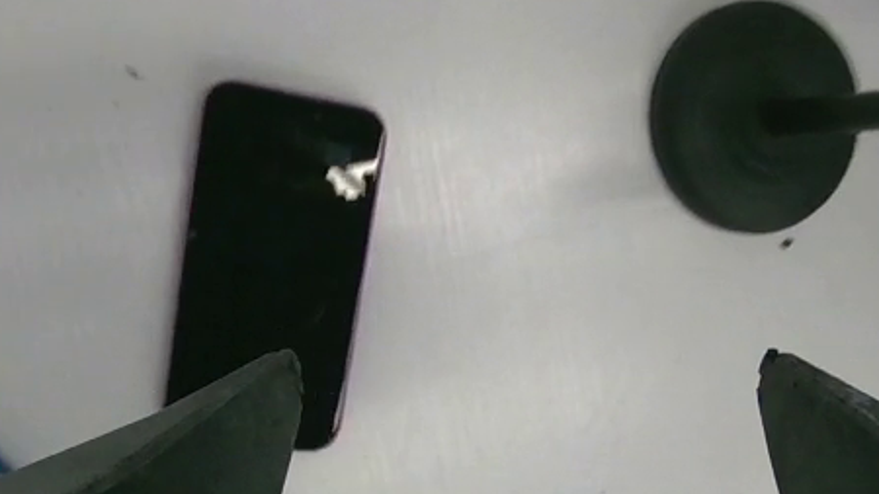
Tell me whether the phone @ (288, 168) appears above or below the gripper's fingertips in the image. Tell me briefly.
In the image, the phone @ (288, 168) is above the gripper's fingertips.

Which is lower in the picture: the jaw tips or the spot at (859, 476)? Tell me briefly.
The spot at (859, 476) is lower in the picture.

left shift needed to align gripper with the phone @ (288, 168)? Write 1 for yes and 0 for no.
1

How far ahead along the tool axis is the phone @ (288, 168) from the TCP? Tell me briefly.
Looks like 0.143m.

